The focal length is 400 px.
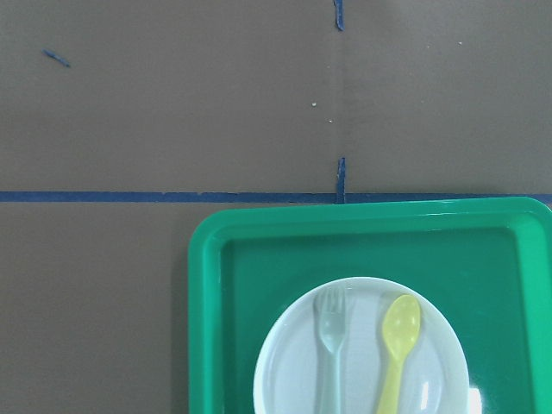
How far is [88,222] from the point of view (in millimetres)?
367

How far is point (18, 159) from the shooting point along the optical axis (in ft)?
1.214

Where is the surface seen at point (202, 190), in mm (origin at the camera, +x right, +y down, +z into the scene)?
(-69, -17, 377)

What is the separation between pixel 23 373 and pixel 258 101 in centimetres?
32.4

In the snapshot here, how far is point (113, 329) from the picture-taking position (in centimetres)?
35.7

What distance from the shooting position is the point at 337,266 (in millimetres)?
374

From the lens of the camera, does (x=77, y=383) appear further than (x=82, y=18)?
No

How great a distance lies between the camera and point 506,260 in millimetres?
383

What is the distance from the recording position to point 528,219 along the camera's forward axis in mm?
365

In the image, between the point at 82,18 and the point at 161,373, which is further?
the point at 82,18

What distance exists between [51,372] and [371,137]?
36.3cm

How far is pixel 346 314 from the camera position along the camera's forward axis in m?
0.357

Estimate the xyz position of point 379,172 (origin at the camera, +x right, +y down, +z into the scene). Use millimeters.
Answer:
(101, -35, 389)

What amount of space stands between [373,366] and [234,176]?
0.214 meters

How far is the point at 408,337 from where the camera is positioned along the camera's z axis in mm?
355

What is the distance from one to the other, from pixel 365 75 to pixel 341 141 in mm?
73

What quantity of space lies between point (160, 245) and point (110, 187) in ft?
0.235

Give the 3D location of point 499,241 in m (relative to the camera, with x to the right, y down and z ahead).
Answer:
(0.215, 0.031, 0.385)

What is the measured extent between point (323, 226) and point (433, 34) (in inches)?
9.18

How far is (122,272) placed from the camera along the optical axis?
363 millimetres
